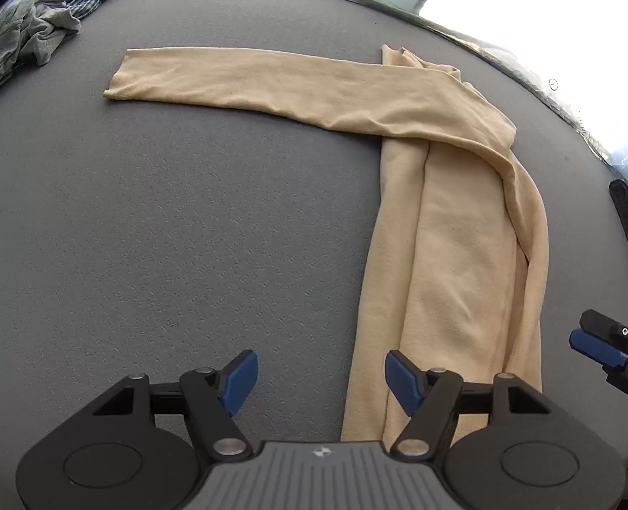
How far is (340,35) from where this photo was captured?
343mm

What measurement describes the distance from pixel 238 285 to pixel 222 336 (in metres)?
0.032

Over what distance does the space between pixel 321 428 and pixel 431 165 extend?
0.226 metres

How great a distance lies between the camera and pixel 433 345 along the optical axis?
18.9 cm

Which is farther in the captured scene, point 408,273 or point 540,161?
point 540,161

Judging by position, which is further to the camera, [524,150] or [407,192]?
[524,150]

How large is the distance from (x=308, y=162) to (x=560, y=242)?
0.315 meters

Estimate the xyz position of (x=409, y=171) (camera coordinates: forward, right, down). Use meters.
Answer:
(0.239, 0.077, -0.069)

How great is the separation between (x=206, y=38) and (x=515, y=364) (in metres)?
0.455

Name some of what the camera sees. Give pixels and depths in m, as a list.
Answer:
- grey tabletop (176, 230): 0.186 m

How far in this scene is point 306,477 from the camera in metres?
0.047

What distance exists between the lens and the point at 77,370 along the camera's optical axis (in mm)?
136

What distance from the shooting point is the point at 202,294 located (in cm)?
17.4

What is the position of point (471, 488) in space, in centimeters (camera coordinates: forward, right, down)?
(4.0, 2.9, 4.2)

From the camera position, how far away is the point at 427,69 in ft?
0.962

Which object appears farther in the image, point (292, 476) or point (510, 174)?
point (510, 174)

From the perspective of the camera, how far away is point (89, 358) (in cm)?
14.1

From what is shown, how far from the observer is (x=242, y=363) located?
0.110 metres
